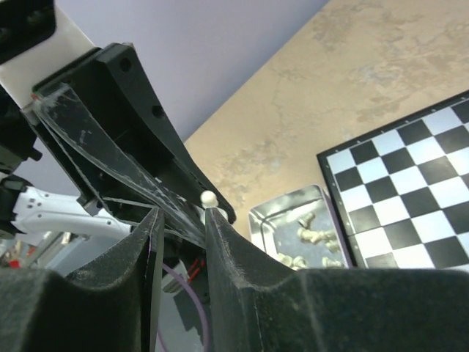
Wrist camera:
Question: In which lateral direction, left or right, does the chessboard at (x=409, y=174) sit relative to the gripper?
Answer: right

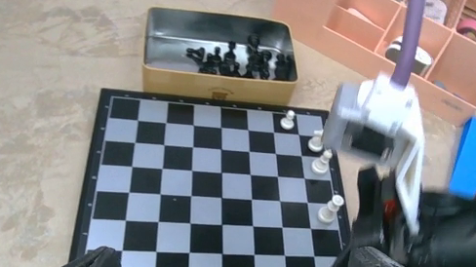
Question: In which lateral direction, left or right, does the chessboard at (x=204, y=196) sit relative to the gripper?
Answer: left

